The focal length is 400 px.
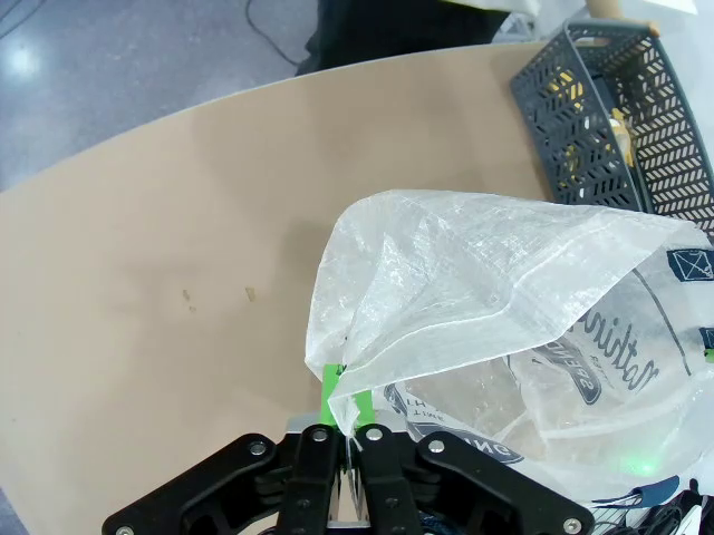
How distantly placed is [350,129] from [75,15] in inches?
60.78

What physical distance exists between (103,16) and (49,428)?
152.6 centimetres

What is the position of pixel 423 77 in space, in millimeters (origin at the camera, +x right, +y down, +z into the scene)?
(67, -242, 416)

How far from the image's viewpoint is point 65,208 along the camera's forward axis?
0.31 meters

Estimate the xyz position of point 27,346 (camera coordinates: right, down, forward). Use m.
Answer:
(-0.335, 0.057, 0.298)

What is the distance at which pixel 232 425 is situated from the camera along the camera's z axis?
350mm

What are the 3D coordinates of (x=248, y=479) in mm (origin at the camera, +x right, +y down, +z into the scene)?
(-31, 50, 95)

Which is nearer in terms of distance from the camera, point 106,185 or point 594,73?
point 106,185

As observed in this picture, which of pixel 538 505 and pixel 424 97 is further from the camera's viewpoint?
pixel 424 97

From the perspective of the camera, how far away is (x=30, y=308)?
301 mm

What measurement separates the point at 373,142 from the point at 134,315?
0.29m

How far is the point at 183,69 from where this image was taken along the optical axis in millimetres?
1117

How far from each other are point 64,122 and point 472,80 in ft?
4.31

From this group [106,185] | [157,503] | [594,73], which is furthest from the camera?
[594,73]

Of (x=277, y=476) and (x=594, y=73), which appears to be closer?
(x=277, y=476)

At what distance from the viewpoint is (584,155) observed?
0.38 metres

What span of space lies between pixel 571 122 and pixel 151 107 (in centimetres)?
123.7

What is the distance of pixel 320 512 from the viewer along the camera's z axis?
0.08 meters

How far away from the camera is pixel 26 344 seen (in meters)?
0.30

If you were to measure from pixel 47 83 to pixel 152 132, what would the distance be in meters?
1.26

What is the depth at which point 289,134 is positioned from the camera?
375 millimetres

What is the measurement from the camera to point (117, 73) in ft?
3.47

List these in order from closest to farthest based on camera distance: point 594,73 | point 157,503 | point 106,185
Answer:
point 157,503 < point 106,185 < point 594,73
